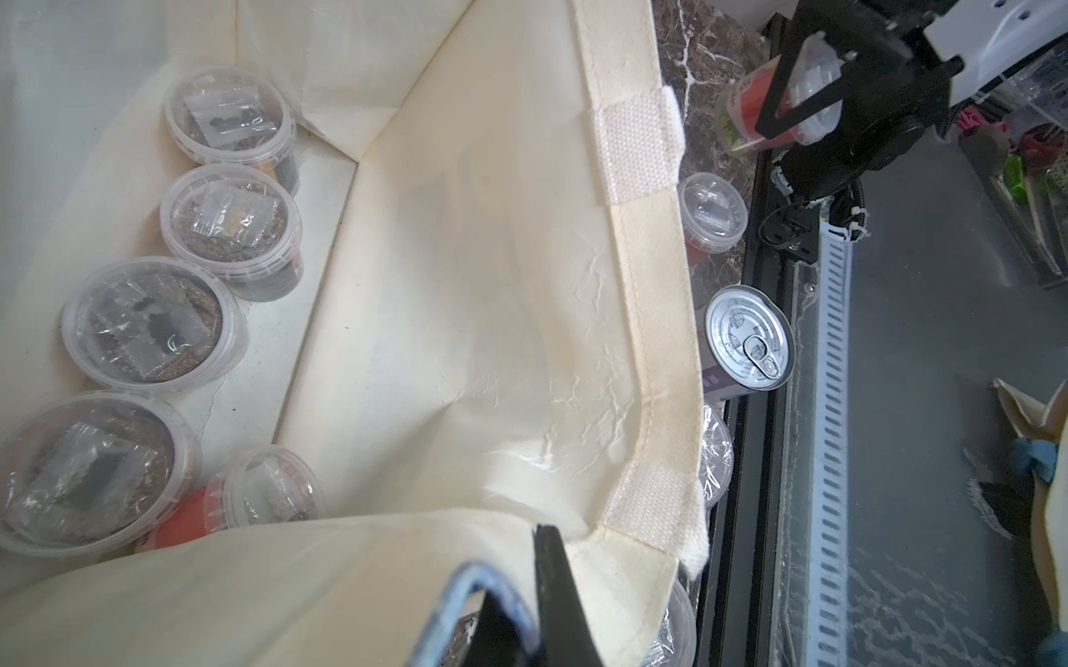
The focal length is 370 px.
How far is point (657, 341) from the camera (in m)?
0.161
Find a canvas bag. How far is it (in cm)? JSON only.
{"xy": [454, 397], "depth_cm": 25.5}
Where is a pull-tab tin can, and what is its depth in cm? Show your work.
Pixel: (743, 327)
Edge pixels: (740, 285), (750, 392)
Apparent span = sqrt((750 - 740)**2 + (392 - 285)**2) = 107 px
Physical span ~ 7.6 cm
Distance from the camera = focal length * physical span / apparent span = 370 * 7.6 / 107 = 26.3 cm
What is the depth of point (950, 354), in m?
0.426
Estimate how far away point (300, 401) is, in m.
0.253
